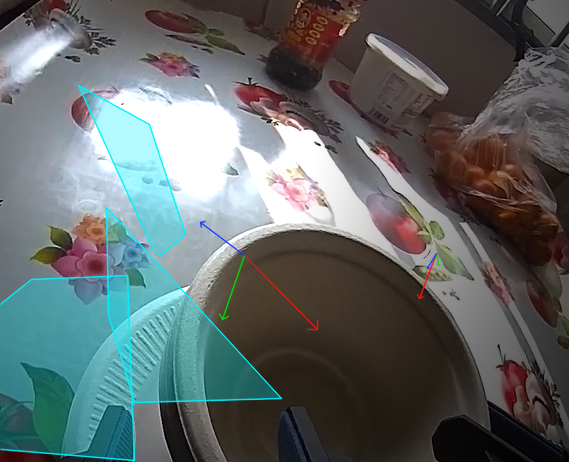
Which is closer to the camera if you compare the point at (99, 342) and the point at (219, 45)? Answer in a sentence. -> That would be the point at (99, 342).
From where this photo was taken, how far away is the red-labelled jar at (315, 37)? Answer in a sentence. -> It's 17.4 inches away.
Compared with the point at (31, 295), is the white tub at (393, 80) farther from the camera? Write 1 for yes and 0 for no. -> 1
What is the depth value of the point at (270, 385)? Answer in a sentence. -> The point at (270, 385) sits about 6.8 inches away.
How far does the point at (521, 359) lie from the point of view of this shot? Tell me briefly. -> About 14.0 inches from the camera.
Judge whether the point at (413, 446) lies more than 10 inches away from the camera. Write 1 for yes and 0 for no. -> 0
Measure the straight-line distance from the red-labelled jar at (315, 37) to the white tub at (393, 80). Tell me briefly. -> Best guess: 4.2 inches.
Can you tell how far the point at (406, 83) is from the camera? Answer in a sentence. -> That's 19.0 inches.
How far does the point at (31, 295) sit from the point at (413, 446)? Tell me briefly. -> About 7.3 inches, straight-line.
